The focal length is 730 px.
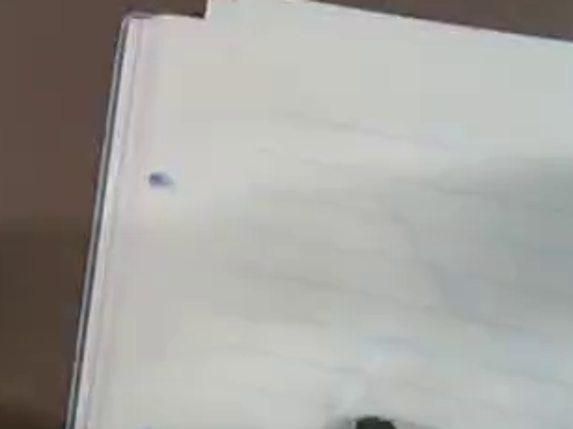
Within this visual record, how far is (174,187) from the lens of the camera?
5.77 inches

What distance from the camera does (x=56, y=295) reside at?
15.1 cm

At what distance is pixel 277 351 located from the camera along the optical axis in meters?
0.15

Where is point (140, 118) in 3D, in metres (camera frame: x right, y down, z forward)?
(-0.030, -0.020, 0.147)

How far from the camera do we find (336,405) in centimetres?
14.9

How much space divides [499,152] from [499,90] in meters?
0.01

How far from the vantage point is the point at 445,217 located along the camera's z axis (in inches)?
5.83

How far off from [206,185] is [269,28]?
34mm

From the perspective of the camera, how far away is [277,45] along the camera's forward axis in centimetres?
14.6

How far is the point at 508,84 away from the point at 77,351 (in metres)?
0.10

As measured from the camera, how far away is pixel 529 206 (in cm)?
14.9

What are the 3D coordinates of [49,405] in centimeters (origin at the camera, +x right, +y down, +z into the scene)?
(-5.1, 4.1, 15.2)

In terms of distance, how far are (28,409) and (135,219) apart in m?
0.05

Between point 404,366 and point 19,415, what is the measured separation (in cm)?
8.2

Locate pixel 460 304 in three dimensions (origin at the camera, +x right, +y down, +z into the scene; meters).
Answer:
(0.034, 0.018, 0.149)

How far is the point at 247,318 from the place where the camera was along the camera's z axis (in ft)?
0.49

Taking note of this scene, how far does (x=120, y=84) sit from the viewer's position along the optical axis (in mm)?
148
